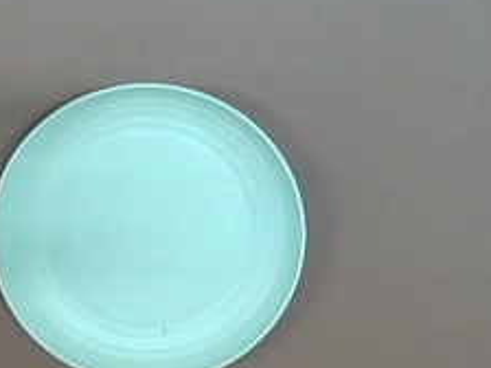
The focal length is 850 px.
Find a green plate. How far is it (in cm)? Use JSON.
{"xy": [145, 235], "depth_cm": 62.3}
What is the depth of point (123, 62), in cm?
59.7
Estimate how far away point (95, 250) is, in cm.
62.6
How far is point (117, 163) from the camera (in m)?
0.609
